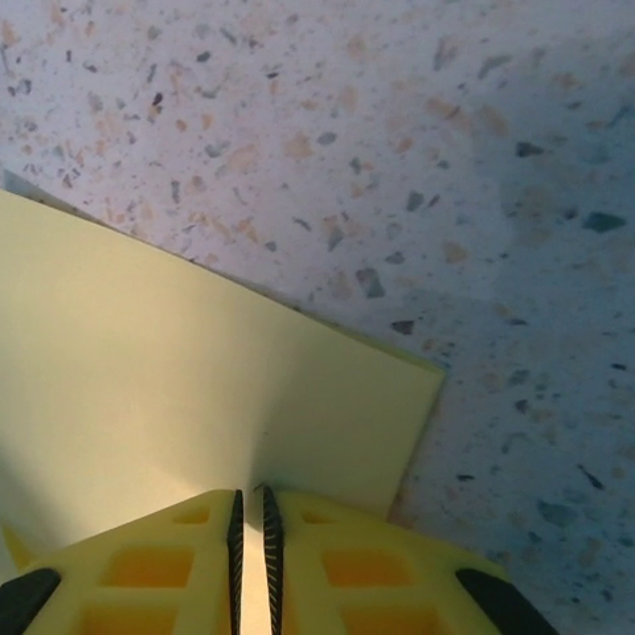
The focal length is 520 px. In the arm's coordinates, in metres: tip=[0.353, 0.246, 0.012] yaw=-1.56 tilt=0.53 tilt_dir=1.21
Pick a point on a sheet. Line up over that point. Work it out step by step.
Sheet: at (177, 382)
Where the gripper would land: (260, 507)
Gap right in the image ≈ -0.017 m
Gap up in the image ≈ 0.022 m
Image right, in the arm's axes = (cos(yaw), sin(yaw)) = (cos(-1.56), sin(-1.56)) = (0.011, -1.000)
Image up, in the arm's axes = (-sin(yaw), cos(yaw)) = (1.000, 0.011)
Move = gap right × image right + gap up × image up = -0.017 × (0.011, -1.000) + 0.022 × (1.000, 0.011) = (0.022, 0.017) m
Target = tip + move = (0.353, 0.246) + (0.022, 0.017) = (0.375, 0.263) m
Distance to move = √(0.022² + 0.017²) = 0.028 m
Lined up before moving (within 0.02 m)? 0.028 ≥ 0.02, so no
